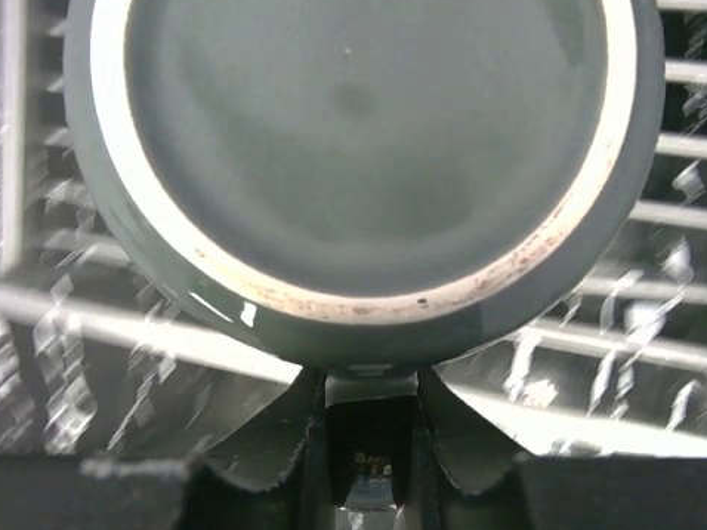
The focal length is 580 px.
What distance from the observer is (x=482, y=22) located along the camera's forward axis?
0.077m

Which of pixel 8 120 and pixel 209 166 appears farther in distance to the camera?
pixel 8 120

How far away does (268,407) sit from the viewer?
100mm

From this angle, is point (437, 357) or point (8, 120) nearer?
point (437, 357)

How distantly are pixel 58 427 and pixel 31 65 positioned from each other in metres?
0.212

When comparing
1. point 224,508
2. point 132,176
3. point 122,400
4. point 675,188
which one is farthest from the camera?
point 122,400

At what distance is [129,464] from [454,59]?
6.4 cm

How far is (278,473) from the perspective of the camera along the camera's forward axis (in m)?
0.070

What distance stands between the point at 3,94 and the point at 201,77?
0.213m

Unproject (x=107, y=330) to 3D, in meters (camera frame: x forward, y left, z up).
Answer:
(0.211, 0.089, -0.024)

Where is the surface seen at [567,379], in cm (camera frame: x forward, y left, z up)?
(25.5, -9.6, -5.2)

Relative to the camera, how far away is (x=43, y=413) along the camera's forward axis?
352 mm

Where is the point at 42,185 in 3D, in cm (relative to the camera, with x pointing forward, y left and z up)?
(27.0, 14.2, 3.6)

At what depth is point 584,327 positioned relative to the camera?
25.0 cm

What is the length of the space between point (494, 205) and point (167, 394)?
286 millimetres

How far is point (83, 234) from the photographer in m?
0.318

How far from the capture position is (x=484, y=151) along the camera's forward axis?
7.7cm

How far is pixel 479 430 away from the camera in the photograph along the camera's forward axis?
0.087m

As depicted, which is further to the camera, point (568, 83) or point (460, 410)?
point (460, 410)

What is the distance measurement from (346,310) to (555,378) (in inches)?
8.22

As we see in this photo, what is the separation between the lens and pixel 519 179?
76mm

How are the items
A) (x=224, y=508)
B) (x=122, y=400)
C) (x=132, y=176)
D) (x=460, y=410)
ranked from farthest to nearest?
(x=122, y=400) > (x=460, y=410) > (x=132, y=176) > (x=224, y=508)
